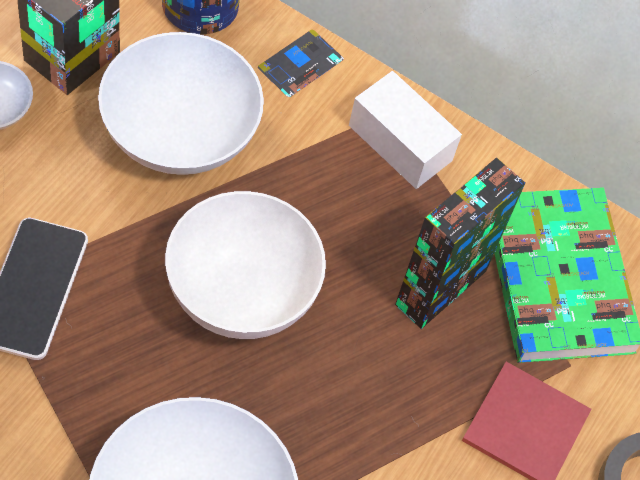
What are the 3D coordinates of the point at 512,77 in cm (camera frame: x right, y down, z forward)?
(25.0, -21.1, 191.2)

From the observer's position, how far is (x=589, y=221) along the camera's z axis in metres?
1.57

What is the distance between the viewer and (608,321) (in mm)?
1509

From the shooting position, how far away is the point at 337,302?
1.51 metres

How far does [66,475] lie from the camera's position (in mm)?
1394

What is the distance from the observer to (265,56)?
1.66m

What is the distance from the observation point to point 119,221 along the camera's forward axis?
1535 mm

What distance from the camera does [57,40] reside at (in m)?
1.53

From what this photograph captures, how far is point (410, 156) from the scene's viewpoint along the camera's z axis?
156.0 cm

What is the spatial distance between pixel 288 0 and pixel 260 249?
0.65 metres

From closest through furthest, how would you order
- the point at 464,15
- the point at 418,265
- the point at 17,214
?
the point at 418,265 → the point at 17,214 → the point at 464,15

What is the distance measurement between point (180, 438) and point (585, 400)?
0.41 meters

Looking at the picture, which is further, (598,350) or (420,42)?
(420,42)

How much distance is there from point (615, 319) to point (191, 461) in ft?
1.50

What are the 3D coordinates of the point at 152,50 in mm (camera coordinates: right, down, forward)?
(-181, -205, 1593)

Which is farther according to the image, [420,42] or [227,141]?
[420,42]

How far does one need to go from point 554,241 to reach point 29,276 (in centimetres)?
54.4
